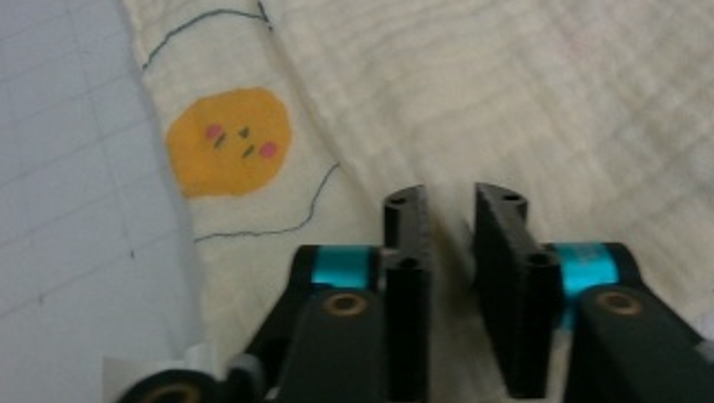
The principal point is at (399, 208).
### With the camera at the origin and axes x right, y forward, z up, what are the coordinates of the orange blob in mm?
(-48, 134, 19)

